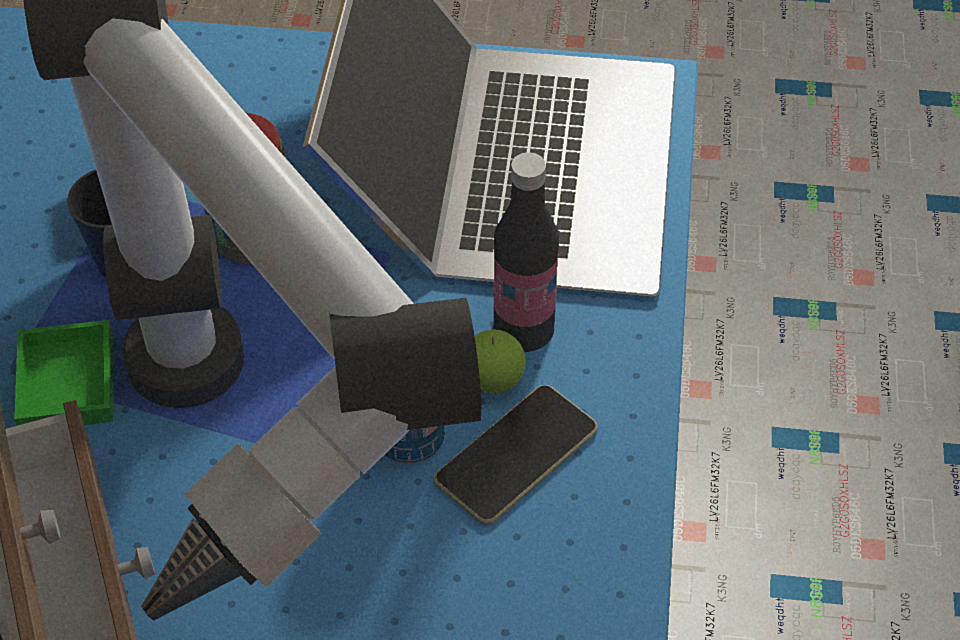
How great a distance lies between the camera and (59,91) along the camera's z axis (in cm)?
184.2

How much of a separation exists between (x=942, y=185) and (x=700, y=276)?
1.536ft

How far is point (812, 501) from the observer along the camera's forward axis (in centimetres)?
239.8

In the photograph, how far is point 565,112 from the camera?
1.801 metres

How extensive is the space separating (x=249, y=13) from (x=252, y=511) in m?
2.112

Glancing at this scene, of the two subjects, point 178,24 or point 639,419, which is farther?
point 178,24

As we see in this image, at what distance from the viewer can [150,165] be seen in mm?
1329

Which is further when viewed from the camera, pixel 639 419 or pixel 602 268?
pixel 602 268

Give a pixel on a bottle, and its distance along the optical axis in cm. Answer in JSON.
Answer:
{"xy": [526, 258], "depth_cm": 150.4}

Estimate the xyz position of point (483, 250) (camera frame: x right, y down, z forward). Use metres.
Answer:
(0.004, -0.070, 1.677)

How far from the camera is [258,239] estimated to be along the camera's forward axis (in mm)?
1136

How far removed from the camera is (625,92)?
1.821 metres

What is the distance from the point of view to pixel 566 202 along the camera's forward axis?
1.718m

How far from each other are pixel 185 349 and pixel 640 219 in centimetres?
48.7

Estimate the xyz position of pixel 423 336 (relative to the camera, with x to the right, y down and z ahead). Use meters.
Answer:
(-0.037, 0.011, 1.090)

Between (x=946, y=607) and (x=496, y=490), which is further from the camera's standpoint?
(x=946, y=607)

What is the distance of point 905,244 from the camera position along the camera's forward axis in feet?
8.872

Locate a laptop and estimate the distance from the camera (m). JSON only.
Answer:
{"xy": [461, 135], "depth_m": 1.780}

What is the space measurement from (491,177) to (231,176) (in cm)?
62.6
